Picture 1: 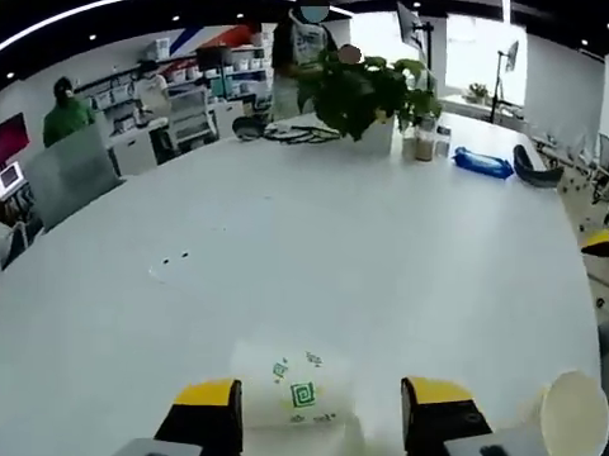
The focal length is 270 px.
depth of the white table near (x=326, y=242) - 377 mm
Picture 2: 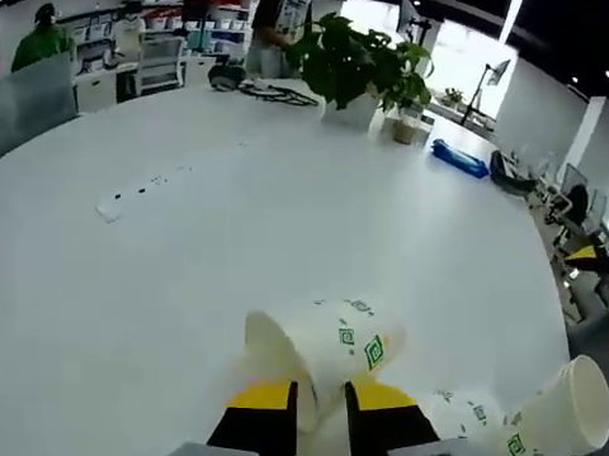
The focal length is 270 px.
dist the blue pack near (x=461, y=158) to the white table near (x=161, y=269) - 721 mm
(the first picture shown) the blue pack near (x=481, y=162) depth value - 589 mm
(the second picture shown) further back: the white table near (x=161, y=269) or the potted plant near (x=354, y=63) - the potted plant
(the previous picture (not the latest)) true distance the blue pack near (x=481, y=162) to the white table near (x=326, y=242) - 526 mm
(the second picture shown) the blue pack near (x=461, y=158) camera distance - 623 mm
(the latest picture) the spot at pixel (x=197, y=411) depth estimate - 127 mm
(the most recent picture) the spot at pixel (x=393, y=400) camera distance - 82 mm
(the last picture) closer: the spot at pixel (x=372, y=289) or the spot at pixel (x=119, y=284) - the spot at pixel (x=119, y=284)
